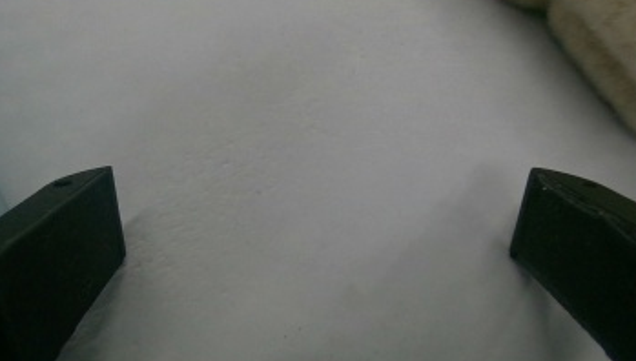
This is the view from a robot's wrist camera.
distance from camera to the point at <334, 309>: 9.1 cm
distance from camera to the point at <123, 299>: 8.9 cm
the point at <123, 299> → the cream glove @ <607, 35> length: 14.1 cm
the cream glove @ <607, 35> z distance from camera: 11.0 cm
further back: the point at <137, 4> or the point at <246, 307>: The point at <137, 4>
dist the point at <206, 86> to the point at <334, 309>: 7.3 cm
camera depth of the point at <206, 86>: 11.6 cm
